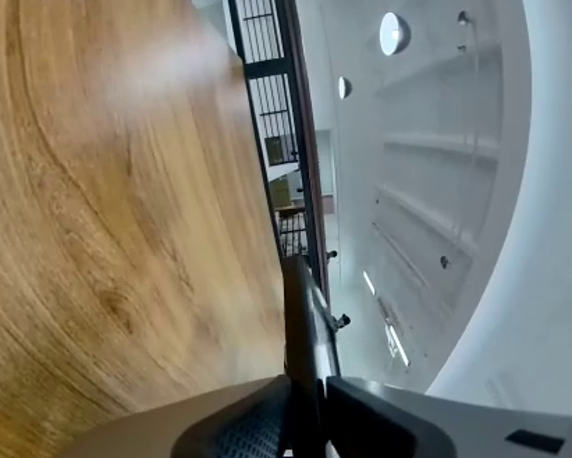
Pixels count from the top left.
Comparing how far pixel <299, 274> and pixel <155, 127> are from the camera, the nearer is pixel <299, 274>.
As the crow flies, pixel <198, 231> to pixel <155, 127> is 14.0 cm.
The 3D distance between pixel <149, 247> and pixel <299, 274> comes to 14.9 cm.
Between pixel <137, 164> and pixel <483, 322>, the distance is 230.5 cm.
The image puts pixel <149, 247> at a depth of 18.2 cm.
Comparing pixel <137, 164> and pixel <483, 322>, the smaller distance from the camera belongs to pixel <137, 164>.
